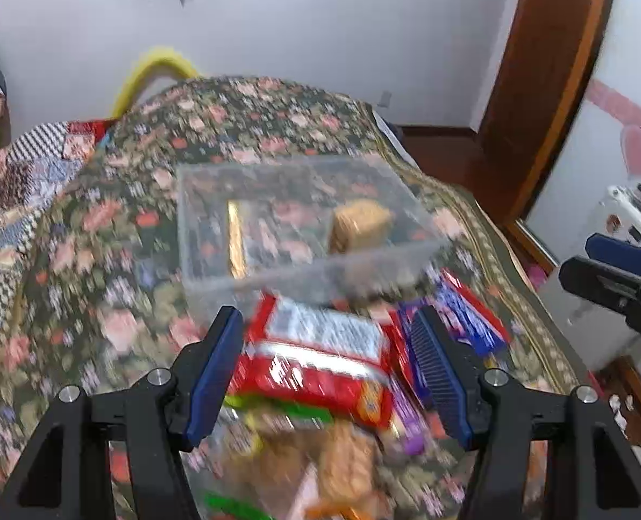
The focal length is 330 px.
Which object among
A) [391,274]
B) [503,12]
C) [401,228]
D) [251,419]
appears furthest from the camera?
[503,12]

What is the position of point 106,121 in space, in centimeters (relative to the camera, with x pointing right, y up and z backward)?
(-67.1, 40.9, -80.4)

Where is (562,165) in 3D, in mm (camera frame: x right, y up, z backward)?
(1005, 369, -1063)

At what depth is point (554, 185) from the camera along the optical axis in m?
1.126

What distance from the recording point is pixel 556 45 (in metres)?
1.273

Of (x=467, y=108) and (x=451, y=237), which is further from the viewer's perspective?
(x=467, y=108)

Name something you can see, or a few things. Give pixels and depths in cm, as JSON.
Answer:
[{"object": "gold bar", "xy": [235, 235], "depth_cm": 31.9}]

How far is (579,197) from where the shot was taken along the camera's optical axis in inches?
39.90

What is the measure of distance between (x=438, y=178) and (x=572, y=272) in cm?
176.1

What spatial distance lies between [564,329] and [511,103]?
5.396 ft

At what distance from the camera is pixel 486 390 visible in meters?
0.070

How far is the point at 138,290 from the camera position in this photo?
0.301 metres

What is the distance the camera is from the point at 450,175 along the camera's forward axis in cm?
180.0

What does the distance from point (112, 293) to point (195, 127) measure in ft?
1.408

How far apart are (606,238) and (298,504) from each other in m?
0.281

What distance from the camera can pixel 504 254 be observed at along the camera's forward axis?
42.2 centimetres

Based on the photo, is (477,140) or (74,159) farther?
(477,140)

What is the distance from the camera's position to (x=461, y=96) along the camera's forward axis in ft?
6.452
